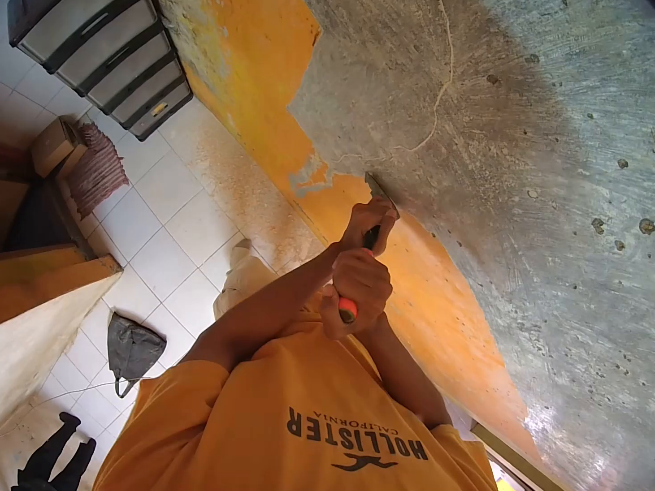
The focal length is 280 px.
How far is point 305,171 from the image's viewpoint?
0.849 meters

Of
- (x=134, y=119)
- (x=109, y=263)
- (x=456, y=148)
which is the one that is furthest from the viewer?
(x=109, y=263)

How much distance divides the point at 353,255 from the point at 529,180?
0.751 ft

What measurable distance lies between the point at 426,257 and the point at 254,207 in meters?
1.046

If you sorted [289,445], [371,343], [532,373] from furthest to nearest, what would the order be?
[532,373], [371,343], [289,445]

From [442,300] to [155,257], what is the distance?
1.380 m

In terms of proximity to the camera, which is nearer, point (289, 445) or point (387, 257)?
point (289, 445)

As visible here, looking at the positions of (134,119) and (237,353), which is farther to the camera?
(134,119)

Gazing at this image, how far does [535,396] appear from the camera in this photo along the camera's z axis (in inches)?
19.56

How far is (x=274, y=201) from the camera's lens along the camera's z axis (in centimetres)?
143.5

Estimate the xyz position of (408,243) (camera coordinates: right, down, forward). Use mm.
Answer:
(191, -6, 630)

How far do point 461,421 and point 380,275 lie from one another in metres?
2.679

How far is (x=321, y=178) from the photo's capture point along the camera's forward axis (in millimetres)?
783

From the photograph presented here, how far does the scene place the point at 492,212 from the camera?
314 millimetres

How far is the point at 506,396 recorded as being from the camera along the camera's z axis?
0.676 metres

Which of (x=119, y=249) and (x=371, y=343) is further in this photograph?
(x=119, y=249)

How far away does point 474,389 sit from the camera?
95.1cm

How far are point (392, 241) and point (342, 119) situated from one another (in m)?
0.352

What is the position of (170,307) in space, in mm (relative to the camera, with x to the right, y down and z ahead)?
(-855, 332, 1308)

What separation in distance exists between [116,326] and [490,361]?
1802 millimetres

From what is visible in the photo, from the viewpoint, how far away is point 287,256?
1.487 m

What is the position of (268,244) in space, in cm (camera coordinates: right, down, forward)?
(-31.2, -0.5, 143.7)

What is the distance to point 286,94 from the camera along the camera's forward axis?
1.784 ft
